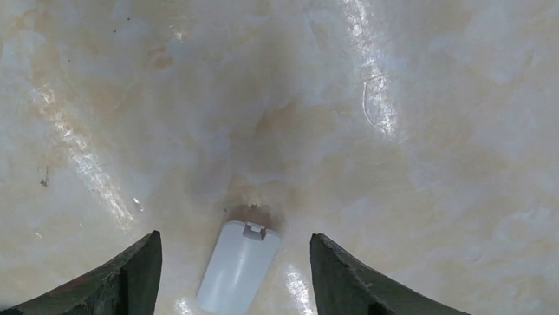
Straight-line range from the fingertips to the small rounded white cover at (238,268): 1.4 inches.
